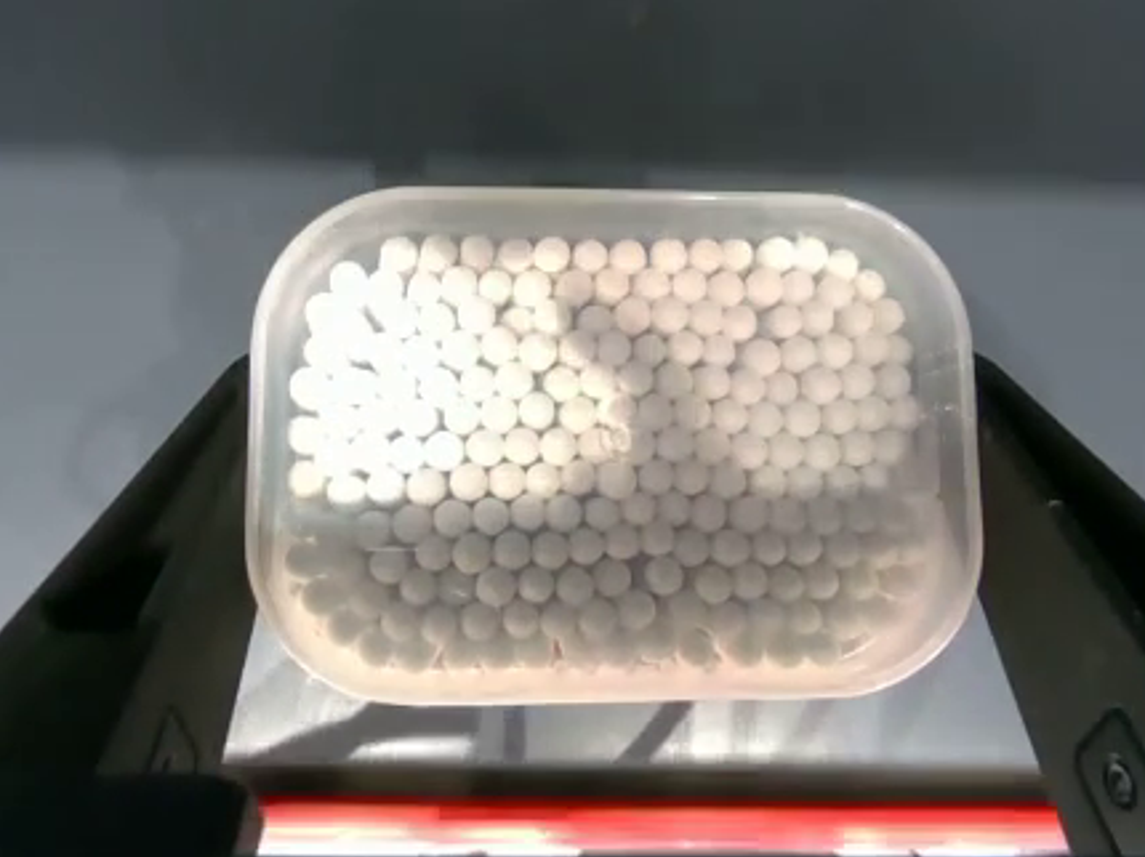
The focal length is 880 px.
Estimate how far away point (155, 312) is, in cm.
19.4
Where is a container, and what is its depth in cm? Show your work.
Location: (898, 525)
Edges: (248, 447), (973, 447)
Size in pixels = 973 - 248 = 725 px
Physical size ≈ 8.8 cm
Distance from the camera = focal length · physical size / size in pixels = 880 · 8.8 / 725 = 10.7 cm
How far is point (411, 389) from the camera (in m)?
0.105
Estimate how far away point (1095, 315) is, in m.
0.207
